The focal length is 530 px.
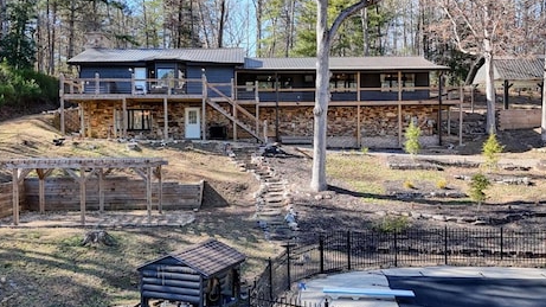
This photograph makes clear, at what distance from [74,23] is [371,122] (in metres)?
23.5

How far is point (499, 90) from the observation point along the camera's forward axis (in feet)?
149

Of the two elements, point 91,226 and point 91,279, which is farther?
point 91,226

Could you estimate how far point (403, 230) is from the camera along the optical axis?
14.3 metres

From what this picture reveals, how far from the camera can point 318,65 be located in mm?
18440

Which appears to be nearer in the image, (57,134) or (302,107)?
(57,134)

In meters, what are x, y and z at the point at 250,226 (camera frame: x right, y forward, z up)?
(-0.65, 15.06, -2.10)

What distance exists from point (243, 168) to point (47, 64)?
2928 centimetres

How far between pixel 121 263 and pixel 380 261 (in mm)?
6128

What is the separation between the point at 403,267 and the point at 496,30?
21.2 m

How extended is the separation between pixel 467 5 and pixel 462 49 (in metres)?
2.50

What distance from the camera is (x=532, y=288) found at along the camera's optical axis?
10.6 m

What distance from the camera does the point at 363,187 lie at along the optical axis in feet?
61.8

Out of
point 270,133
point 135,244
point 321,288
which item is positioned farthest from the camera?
point 270,133

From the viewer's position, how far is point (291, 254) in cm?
1227

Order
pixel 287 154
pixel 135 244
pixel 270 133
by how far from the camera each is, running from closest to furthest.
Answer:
pixel 135 244
pixel 287 154
pixel 270 133

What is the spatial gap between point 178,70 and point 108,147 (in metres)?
6.96

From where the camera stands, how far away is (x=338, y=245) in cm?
1353

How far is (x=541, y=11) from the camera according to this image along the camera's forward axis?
40059 mm

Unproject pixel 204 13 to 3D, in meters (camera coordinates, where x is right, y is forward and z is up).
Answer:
(-5.88, 45.03, 11.95)

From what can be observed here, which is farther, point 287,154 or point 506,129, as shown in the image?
point 506,129

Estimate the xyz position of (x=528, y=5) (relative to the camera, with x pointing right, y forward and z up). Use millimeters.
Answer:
(16299, 34214, 9438)

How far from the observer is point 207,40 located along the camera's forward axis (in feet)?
148
